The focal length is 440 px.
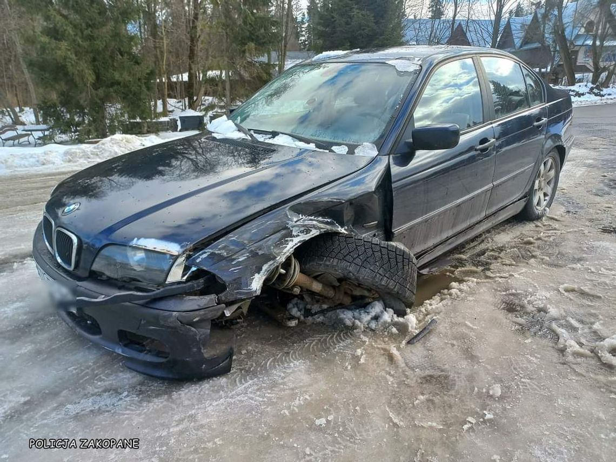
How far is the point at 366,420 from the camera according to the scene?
84.4 inches

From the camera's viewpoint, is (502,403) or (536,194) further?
(536,194)

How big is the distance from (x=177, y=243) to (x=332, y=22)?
19689 mm

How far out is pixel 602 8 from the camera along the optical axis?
28109mm

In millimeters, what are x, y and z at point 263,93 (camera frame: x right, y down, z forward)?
(-389, -1204, 3885)

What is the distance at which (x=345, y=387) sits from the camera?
7.71ft

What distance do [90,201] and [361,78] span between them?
6.72 ft

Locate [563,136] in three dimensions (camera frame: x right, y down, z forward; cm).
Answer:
(280, -104, 488)

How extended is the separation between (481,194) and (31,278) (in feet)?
11.9

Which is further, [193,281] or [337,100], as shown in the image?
[337,100]

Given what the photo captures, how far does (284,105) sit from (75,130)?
382 inches

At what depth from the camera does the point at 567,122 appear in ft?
16.5

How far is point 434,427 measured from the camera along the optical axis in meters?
2.11

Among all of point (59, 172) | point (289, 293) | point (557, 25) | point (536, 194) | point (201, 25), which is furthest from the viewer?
point (557, 25)

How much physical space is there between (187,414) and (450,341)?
1594 millimetres

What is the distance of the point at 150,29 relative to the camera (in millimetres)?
18969

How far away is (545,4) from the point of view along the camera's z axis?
30.1 m

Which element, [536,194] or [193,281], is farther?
[536,194]

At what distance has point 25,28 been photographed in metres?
11.3

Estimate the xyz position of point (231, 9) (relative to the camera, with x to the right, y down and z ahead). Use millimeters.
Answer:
(-2515, -7219, 14523)

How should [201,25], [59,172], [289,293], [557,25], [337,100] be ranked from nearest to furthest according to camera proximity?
1. [289,293]
2. [337,100]
3. [59,172]
4. [201,25]
5. [557,25]

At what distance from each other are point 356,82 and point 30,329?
277cm

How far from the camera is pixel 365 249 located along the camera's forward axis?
2.48m
